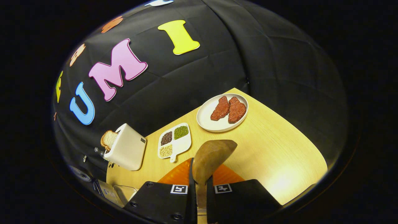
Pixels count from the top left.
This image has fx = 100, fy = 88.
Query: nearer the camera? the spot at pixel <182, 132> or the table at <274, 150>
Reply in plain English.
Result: Of the spot at pixel <182, 132> and the table at <274, 150>, the camera is closer to the table at <274, 150>.
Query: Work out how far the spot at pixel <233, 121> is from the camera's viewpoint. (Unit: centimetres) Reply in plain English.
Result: The depth of the spot at pixel <233, 121> is 30.0 centimetres.
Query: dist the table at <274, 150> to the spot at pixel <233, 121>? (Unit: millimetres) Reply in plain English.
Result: Taking depth into account, the table at <274, 150> and the spot at pixel <233, 121> are 161 millimetres apart.
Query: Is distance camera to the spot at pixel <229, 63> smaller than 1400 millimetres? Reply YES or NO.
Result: YES
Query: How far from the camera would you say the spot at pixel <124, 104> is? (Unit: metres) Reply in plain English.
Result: In camera coordinates, the spot at pixel <124, 104> has a depth of 0.473 metres.
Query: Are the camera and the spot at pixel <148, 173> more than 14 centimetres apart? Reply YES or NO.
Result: YES
